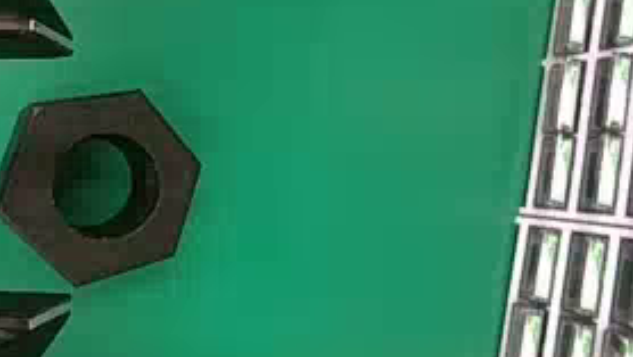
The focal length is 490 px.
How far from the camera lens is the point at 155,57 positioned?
0.29m

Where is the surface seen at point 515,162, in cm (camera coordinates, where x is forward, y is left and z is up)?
(51.2, -20.1, 1.6)

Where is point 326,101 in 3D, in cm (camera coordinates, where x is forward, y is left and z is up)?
(36.4, -0.7, 5.7)

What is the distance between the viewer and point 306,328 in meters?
0.36

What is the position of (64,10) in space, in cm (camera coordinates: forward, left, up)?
(25.7, 13.7, 9.2)

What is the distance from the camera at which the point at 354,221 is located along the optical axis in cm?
38.5

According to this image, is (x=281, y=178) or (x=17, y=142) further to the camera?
(x=281, y=178)

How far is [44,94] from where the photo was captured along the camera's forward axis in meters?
0.25

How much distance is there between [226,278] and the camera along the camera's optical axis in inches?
12.56

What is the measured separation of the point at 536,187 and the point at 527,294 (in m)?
0.11

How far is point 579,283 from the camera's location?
46.0 cm

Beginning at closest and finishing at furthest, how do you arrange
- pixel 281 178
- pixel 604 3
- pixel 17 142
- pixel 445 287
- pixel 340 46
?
pixel 17 142
pixel 281 178
pixel 340 46
pixel 445 287
pixel 604 3

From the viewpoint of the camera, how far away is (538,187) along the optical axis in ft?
1.68

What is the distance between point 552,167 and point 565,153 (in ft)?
0.06

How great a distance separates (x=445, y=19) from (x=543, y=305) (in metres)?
0.28

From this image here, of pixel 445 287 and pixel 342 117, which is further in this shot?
pixel 445 287

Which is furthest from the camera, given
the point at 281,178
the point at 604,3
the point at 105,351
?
the point at 604,3

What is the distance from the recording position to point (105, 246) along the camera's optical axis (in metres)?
0.23

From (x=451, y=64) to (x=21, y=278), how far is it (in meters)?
0.37

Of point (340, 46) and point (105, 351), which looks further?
point (340, 46)

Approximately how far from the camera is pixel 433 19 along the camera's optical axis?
1.414 feet

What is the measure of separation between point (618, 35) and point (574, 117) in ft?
0.28

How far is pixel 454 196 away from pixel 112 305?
0.31 meters
